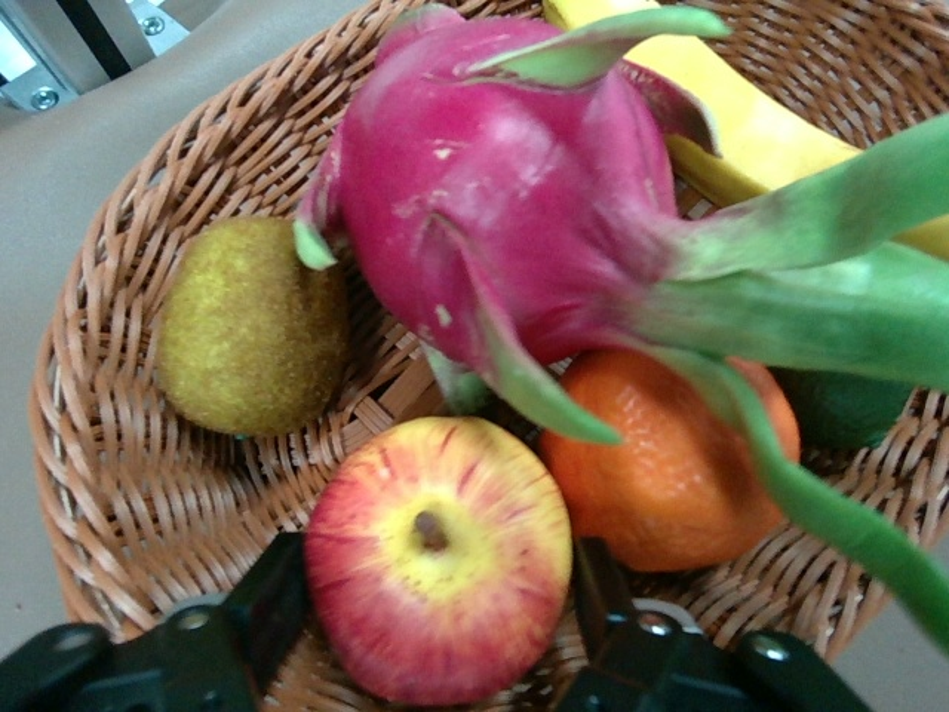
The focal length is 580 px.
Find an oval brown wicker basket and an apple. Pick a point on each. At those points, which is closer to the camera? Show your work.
Oval brown wicker basket: at (163, 508), depth ≈ 15.8 cm
Apple: at (439, 555), depth ≈ 13.4 cm
Depths: 13.4 < 15.8
Closer: apple
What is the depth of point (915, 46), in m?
0.220
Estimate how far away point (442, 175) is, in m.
0.136
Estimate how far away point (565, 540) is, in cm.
14.4
